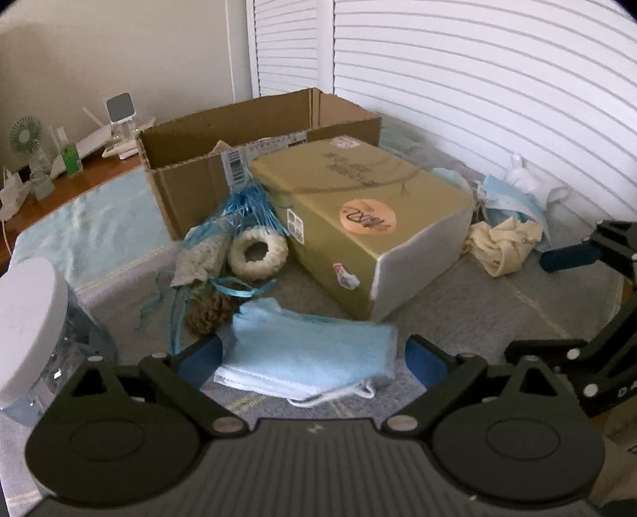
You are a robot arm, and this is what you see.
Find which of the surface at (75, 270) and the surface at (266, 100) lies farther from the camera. The surface at (266, 100).
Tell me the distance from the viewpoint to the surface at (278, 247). 18.5 cm.
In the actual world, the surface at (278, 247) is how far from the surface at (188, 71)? 81.7 cm.
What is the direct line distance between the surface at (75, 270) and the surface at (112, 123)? 47.2 cm.
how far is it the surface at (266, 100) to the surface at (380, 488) 35.9 cm.
